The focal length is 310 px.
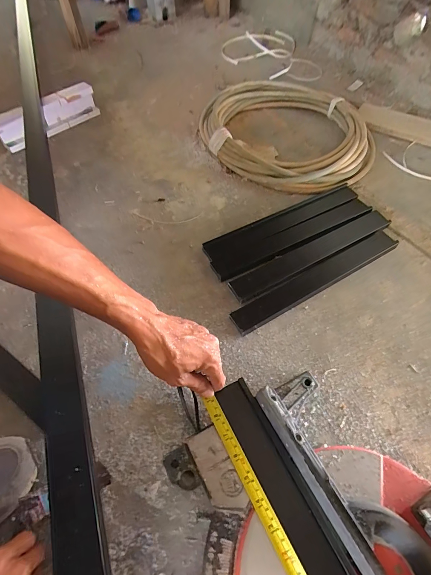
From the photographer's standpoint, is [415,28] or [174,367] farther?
[415,28]

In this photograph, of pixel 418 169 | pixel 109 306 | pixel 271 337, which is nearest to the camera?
pixel 109 306

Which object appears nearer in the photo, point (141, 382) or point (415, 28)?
point (141, 382)

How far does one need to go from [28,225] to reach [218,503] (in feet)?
1.160

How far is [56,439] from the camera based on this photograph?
1.872 feet

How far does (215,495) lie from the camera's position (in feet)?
1.187

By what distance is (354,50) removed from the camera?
0.962 m

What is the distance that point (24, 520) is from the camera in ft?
1.202

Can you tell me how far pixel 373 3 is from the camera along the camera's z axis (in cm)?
88.4

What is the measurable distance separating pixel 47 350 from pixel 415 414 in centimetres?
66.6

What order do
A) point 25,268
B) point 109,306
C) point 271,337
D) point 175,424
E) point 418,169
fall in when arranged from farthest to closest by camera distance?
point 418,169
point 271,337
point 175,424
point 109,306
point 25,268

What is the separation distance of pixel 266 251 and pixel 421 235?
341mm

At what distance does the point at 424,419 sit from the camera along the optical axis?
47.3 cm

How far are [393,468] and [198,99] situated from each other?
3.337 ft

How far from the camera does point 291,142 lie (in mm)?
818

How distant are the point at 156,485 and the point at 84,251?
0.334 metres

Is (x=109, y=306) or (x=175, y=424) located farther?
(x=175, y=424)

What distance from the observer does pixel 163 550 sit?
0.390 meters

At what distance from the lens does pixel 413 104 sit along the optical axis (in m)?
0.880

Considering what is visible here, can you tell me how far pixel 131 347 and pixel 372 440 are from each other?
1.313 feet

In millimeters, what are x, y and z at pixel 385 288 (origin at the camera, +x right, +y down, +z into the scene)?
(324, 2, 594)

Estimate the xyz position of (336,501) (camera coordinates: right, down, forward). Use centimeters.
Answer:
(12.1, 21.4, 31.1)

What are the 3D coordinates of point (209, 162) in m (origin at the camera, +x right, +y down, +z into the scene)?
(-0.016, -0.320, 0.794)
